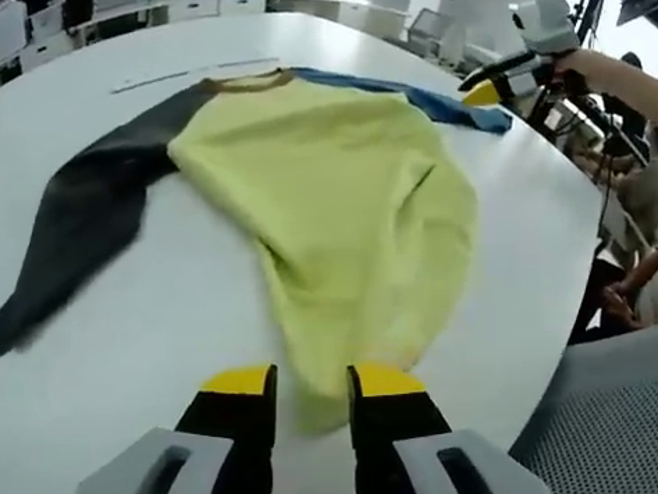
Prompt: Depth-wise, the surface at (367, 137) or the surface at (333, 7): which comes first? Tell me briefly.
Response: It's the surface at (367, 137).

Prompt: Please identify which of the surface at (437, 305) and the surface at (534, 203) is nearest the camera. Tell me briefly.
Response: The surface at (437, 305) is closer.

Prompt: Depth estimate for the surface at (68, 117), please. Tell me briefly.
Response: That's 25.2 centimeters.

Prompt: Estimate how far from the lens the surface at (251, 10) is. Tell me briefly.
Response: About 173.6 centimeters from the camera.

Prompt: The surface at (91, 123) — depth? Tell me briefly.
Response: The surface at (91, 123) sits about 24.7 centimeters away.

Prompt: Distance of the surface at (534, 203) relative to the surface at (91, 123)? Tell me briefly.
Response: approx 55.2 centimeters

